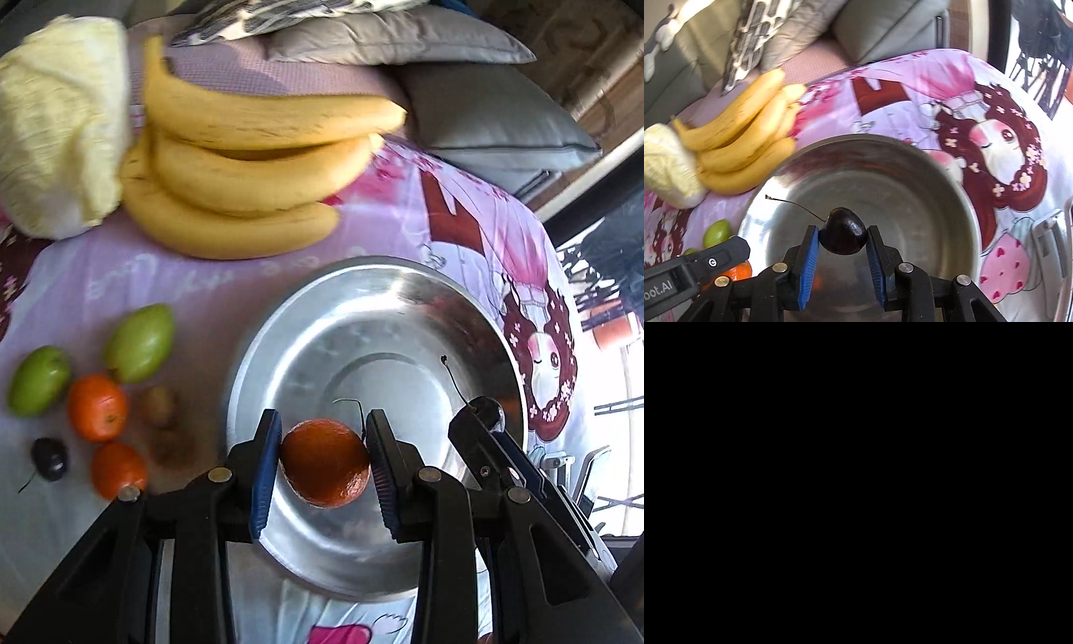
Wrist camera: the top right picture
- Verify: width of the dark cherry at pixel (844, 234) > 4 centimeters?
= No
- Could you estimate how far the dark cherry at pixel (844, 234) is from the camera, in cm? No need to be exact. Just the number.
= 11
